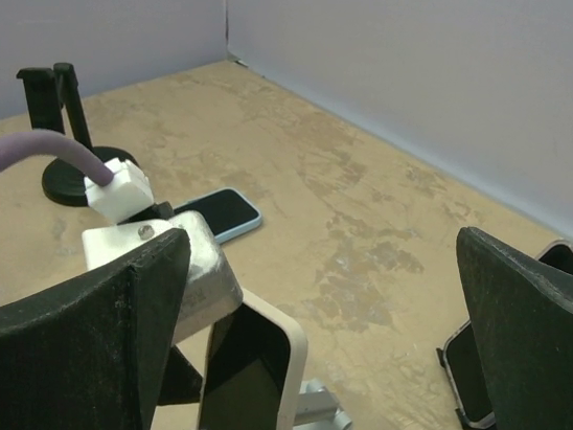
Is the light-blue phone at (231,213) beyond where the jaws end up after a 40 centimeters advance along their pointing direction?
no
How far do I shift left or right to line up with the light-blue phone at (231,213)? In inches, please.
4.3 inches to the left
